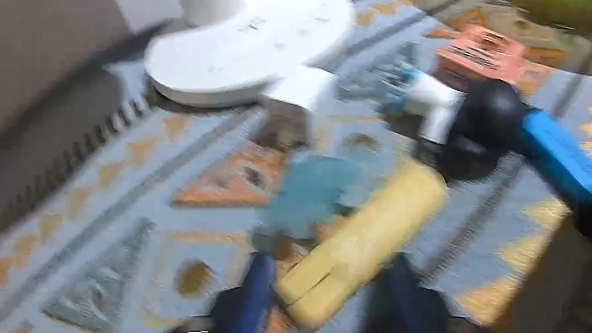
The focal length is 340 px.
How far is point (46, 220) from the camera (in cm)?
15.5
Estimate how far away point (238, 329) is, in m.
0.079
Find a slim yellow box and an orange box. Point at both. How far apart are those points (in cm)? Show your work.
Slim yellow box: at (347, 260), depth ≈ 11.3 cm
Orange box: at (480, 53), depth ≈ 17.5 cm
Difference in the image plane ≈ 12.9 cm
Depth difference = 17.5 − 11.3 = 6.2 cm
Distance = √(difference in the image plane² + depth difference²) = √(12.9² + 6.2²) = 14.3 cm
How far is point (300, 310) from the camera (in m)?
0.107
